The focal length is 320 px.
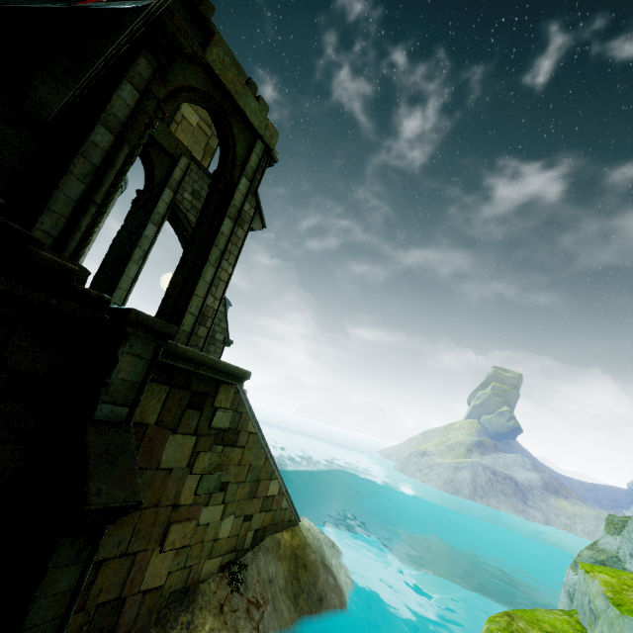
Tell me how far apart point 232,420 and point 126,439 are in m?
2.91

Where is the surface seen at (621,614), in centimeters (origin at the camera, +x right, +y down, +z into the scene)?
(462, 452, 480)

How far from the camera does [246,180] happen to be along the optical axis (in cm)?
956

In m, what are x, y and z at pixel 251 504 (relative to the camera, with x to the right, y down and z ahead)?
(-1.57, 4.55, 7.65)

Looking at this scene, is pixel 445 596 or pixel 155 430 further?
pixel 445 596

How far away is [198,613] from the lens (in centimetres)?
609

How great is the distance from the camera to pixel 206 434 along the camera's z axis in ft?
20.7

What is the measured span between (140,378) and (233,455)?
343 centimetres

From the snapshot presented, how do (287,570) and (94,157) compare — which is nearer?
(94,157)

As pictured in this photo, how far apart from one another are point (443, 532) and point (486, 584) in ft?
25.9

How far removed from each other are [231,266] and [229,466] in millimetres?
5416

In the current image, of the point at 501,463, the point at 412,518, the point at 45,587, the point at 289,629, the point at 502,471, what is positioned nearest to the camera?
the point at 45,587

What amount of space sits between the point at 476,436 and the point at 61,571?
6930cm

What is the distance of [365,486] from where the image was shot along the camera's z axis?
1876 inches

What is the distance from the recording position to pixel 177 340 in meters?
8.00

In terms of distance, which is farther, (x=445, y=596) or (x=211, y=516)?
(x=445, y=596)

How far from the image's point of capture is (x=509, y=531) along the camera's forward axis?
3189 cm

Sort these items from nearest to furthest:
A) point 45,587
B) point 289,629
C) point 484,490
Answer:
point 45,587, point 289,629, point 484,490

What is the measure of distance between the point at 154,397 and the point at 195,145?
433 inches

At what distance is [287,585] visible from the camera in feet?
25.5

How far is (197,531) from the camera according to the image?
20.7 feet

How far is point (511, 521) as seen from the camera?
1346 inches

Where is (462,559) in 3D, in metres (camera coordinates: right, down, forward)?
(13.49, 22.45, 29.27)
